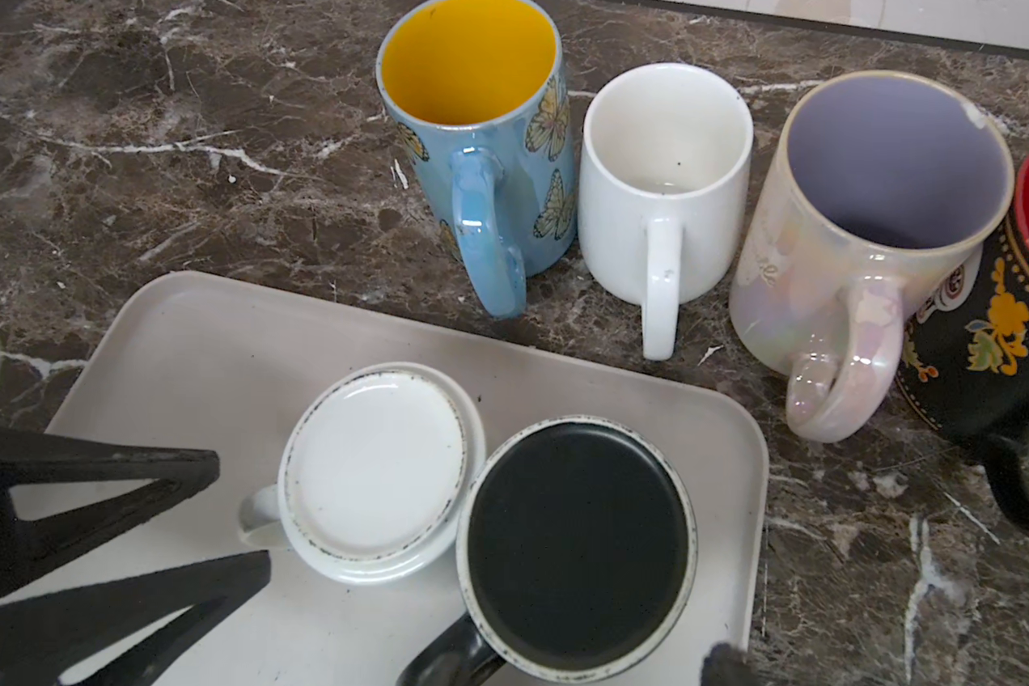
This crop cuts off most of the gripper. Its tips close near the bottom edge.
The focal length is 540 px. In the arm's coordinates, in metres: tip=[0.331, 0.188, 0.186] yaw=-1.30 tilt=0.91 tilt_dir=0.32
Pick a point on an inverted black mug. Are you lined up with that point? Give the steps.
Inverted black mug: pixel (576, 545)
Spot straight below the gripper: (598, 665)
Offset right in the image ~ -0.006 m
Offset up in the image ~ 0.033 m
Image right, in the arm's axes = (cos(yaw), sin(yaw)) = (cos(-1.30), sin(-1.30)) = (0.267, -0.964)
Image up, in the arm's axes = (-sin(yaw), cos(yaw)) = (0.964, 0.267)
Move = offset right * image right + offset up * image up = -0.006 * (0.267, -0.964) + 0.033 * (0.964, 0.267) = (0.030, 0.015) m
Goal = tip + move = (0.331, 0.188) + (0.030, 0.015) = (0.361, 0.203) m
Length of the move = sqrt(0.030**2 + 0.015**2) = 0.034 m
Lined up (within 0.02 m)? 0.034 >= 0.02, so no
